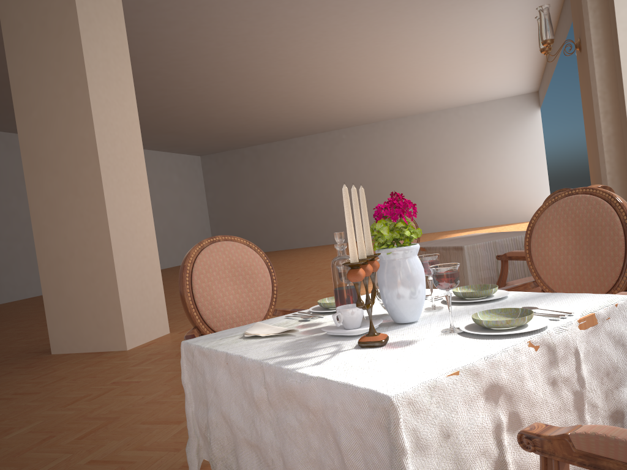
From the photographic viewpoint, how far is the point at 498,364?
2.99ft

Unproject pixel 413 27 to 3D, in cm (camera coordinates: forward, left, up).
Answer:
(935, -172, 368)

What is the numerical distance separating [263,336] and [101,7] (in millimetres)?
4865

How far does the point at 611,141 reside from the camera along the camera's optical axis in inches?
145

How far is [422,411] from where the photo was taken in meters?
0.80

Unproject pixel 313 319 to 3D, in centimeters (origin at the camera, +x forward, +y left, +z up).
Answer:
(146, 0, -21)

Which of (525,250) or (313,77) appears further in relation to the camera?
(313,77)

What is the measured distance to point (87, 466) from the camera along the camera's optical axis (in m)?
2.39

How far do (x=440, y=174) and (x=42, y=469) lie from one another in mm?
16920

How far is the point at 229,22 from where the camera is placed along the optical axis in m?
8.03

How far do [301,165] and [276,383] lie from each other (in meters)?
19.0

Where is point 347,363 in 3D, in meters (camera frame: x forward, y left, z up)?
(0.98, -0.06, -0.22)

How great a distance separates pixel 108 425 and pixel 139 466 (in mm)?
679

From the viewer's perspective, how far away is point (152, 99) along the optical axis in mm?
11756

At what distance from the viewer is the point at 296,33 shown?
8876mm

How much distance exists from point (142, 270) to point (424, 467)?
4782mm

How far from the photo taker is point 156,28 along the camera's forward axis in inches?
310

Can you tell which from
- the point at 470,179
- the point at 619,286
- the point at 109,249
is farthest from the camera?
the point at 470,179

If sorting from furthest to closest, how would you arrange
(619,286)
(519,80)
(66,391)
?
(519,80)
(66,391)
(619,286)

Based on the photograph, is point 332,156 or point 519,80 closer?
point 519,80

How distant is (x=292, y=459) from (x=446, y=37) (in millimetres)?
10349

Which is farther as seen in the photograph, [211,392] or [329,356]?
[211,392]

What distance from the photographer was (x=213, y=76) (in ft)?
34.9
